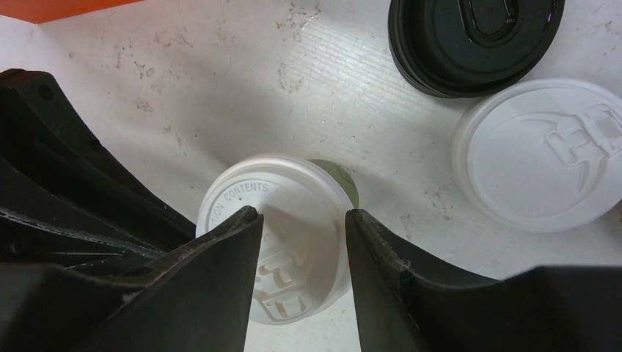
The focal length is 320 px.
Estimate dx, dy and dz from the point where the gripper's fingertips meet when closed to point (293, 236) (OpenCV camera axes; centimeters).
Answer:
(-0.4, 1.0, 0.1)

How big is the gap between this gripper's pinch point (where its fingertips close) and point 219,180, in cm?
4.6

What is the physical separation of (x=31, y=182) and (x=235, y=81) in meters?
0.174

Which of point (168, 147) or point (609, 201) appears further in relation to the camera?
point (168, 147)

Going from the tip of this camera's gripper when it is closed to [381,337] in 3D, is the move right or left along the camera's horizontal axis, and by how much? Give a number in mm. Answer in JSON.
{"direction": "right", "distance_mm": 22}

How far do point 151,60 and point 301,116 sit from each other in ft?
0.518

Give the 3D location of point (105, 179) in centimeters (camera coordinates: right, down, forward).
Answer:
(-10.6, 0.2, 16.4)

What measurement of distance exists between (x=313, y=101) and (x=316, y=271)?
0.152 metres

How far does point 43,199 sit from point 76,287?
13.1 cm

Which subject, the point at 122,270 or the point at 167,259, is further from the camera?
the point at 122,270

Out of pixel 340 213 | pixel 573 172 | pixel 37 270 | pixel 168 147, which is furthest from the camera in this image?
pixel 168 147

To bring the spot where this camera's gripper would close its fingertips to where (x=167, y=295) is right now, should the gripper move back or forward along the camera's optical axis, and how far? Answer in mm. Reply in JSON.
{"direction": "back", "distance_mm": 94}

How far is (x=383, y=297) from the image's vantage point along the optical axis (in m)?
0.080

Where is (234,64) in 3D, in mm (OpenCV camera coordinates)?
(-64, -95, 273)

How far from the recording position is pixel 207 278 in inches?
2.97

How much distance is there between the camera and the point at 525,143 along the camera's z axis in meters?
0.176

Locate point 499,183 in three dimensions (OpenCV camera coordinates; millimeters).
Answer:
(111, 5, 183)

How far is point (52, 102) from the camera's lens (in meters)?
0.154

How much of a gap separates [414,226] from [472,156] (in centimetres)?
8.5

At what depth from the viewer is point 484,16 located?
0.528 feet

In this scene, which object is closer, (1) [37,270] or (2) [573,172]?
(1) [37,270]

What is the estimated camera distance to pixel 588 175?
0.549 ft

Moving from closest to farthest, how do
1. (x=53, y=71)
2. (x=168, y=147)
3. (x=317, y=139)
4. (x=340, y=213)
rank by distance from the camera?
(x=340, y=213) → (x=317, y=139) → (x=168, y=147) → (x=53, y=71)

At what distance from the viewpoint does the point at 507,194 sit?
183mm

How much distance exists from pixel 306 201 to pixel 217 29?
202 millimetres

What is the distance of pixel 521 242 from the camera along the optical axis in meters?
0.231

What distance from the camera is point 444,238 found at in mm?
247
